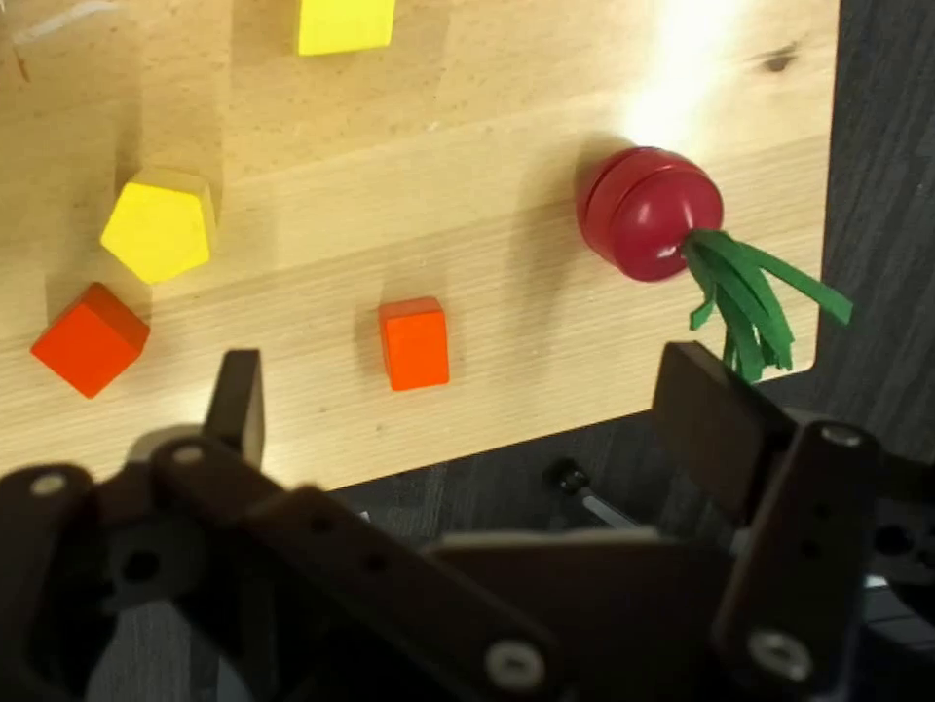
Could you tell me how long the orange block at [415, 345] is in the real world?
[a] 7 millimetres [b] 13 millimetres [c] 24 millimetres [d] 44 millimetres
[d]
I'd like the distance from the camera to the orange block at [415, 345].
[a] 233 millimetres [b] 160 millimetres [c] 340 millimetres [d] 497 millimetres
[c]
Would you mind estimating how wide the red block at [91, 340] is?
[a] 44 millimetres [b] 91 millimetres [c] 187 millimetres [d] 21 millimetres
[a]
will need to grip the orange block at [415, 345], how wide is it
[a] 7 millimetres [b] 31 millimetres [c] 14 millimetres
[b]
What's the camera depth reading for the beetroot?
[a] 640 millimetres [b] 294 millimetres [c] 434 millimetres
[b]
